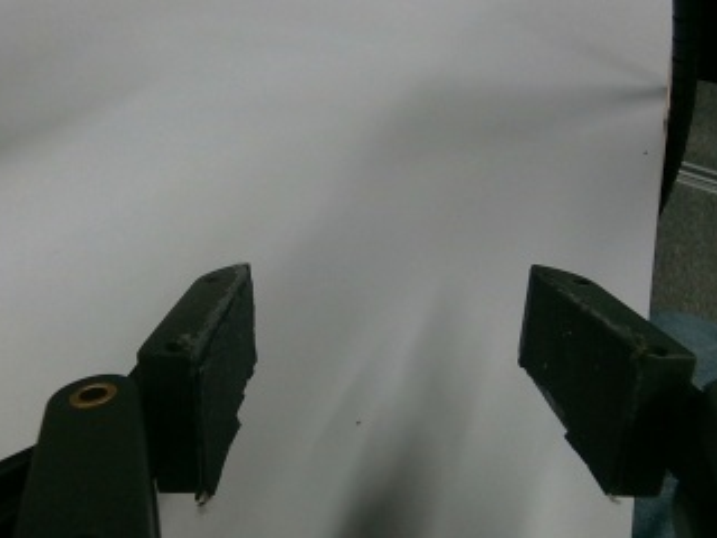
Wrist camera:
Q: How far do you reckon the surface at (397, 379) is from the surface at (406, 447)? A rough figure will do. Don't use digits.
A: two centimetres
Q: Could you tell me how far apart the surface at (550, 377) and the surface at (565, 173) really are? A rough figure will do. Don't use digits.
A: fifteen centimetres
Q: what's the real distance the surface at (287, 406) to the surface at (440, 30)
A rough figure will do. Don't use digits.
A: twenty-four centimetres
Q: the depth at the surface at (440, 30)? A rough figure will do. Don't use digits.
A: twenty-eight centimetres
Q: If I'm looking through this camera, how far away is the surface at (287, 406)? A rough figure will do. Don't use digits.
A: fifteen centimetres
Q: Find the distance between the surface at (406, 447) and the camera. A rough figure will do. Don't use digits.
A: fourteen centimetres
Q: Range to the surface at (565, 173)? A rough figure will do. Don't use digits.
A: twenty-one centimetres
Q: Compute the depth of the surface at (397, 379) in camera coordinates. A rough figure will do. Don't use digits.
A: fifteen centimetres
